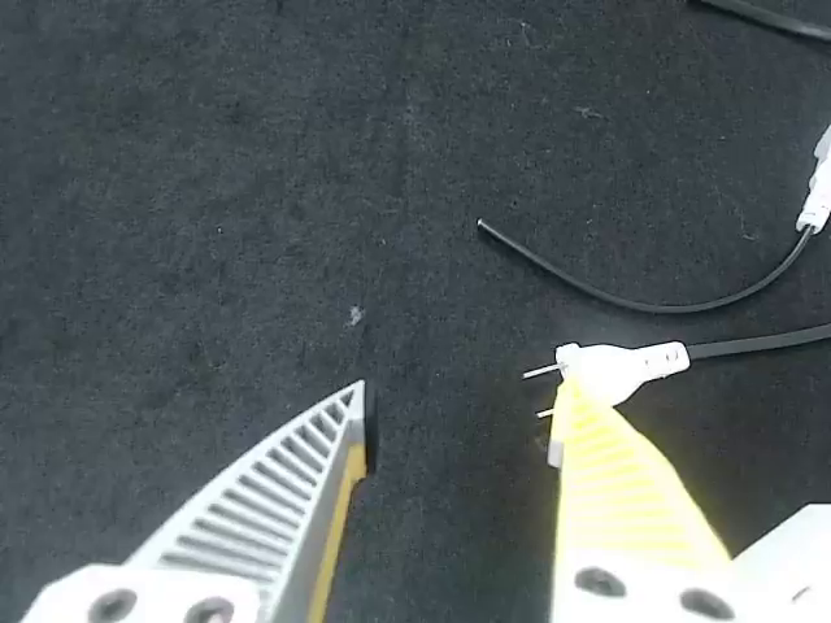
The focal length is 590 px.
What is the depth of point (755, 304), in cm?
19.6
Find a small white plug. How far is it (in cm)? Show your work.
Location: (610, 373)
Opposite edges: (622, 348), (623, 400)
Span in the image = sqrt((623 - 622)^2 + (400 - 348)^2) = 52 px
Actual span: about 1.6 cm
Distance = focal length * actual span / span in the image = 590 * 1.6 / 52 = 18.2 cm
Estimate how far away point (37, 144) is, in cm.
21.0
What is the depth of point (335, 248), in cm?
20.0
